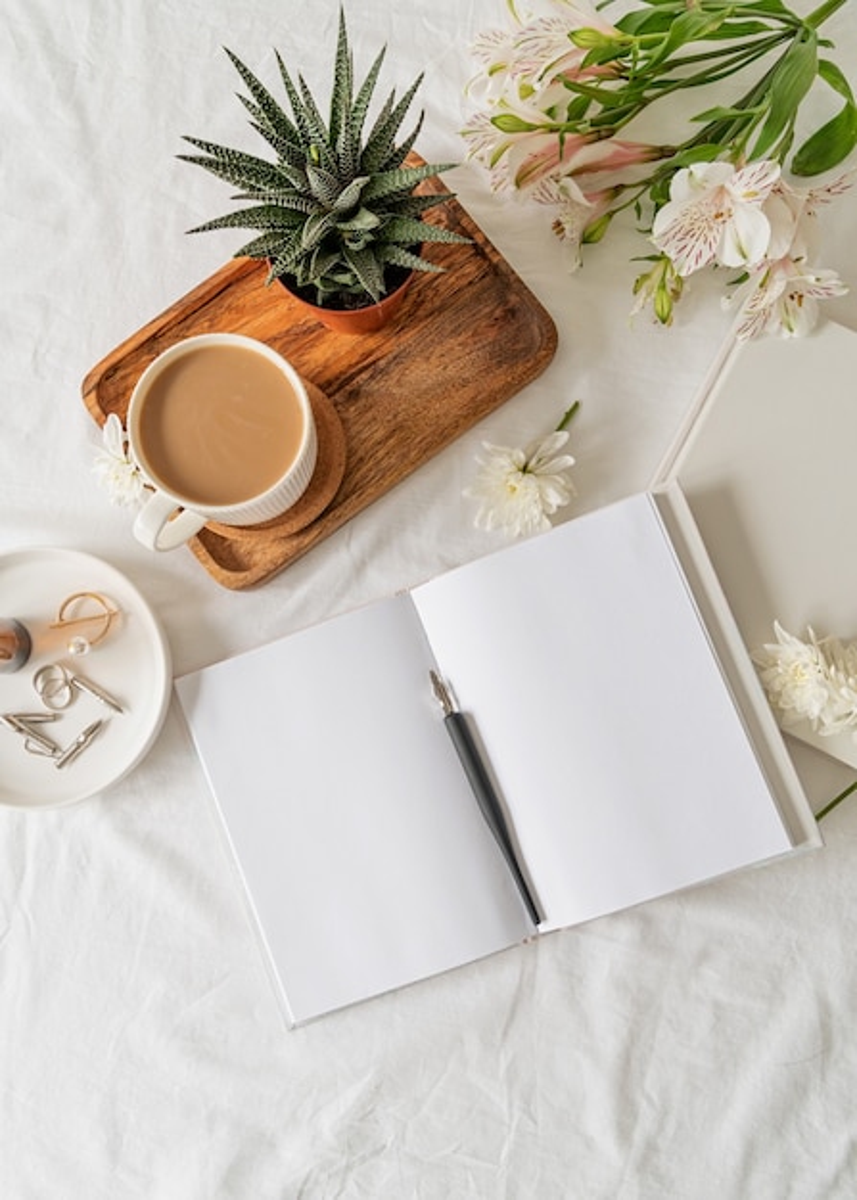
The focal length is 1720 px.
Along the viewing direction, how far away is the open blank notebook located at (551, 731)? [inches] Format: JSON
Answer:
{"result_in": 37.5}
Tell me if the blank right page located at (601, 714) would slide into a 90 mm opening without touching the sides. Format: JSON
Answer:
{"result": false}
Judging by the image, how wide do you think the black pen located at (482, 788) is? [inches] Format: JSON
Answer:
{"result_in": 0.4}
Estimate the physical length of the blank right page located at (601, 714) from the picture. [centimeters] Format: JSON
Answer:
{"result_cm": 20.8}
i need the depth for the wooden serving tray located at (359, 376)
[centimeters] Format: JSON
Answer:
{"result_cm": 99.3}
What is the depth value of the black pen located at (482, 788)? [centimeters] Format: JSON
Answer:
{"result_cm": 96.1}
